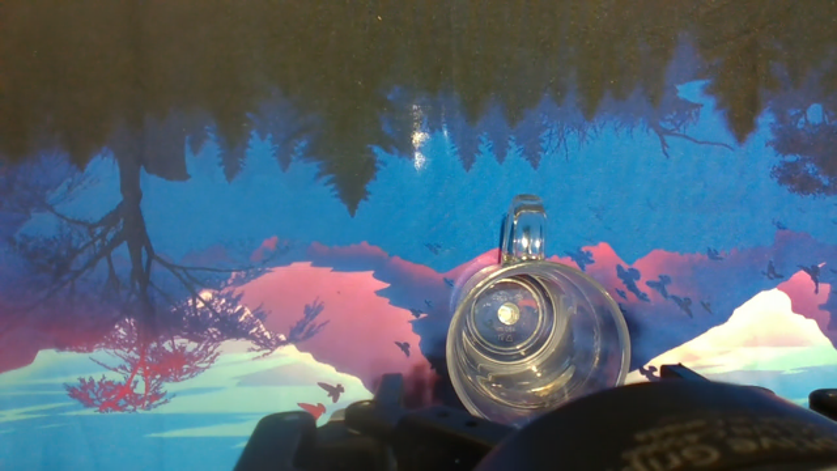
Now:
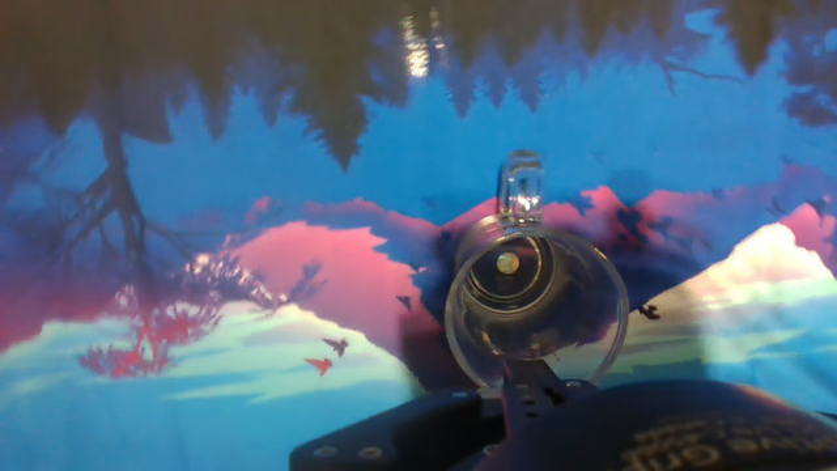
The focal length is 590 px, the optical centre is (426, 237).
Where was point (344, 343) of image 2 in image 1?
[340, 388]
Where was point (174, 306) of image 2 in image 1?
[172, 341]
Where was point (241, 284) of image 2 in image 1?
[241, 322]
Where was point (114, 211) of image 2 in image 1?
[123, 243]
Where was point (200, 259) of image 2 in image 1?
[203, 295]
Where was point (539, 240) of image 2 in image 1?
[540, 290]
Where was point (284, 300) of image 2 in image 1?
[283, 340]
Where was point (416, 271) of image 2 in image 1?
[417, 317]
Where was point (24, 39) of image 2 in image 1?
[58, 77]
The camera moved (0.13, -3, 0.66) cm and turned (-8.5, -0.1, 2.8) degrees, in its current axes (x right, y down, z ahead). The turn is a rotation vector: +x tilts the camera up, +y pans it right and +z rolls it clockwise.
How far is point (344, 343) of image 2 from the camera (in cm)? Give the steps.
In image 1: (340, 388)
Lens distortion: small
Corrected for the turn = (340, 388) rotated by (8.5, 0.1, -2.8) degrees = (349, 301)
Parallax in y = 301 − 343 = -42 px
Pixels from centre = 301 − 237 = 64 px
Depth = (focal length × move down − pixels from centre × move ahead) ÷ parallax = (590 × (-3) − 64 × 0.66) ÷ (-42) = (-1770 − 42.24) ÷ (-42) = -1812.24 ÷ (-42) = 43.1 cm
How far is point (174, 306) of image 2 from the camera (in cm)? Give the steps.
In image 1: (172, 341)
Lens distortion: small
Corrected for the turn = (172, 341) rotated by (8.5, 0.1, -2.8) degrees = (181, 264)
Parallax in y = 264 − 306 = -42 px
Pixels from centre = 264 − 237 = 27 px
Depth = (focal length × move down − pixels from centre × move ahead) ÷ parallax = (590 × (-3) − 27 × 0.66) ÷ (-42) = (-1770 − 17.82) ÷ (-42) = -1787.82 ÷ (-42) = 42.6 cm
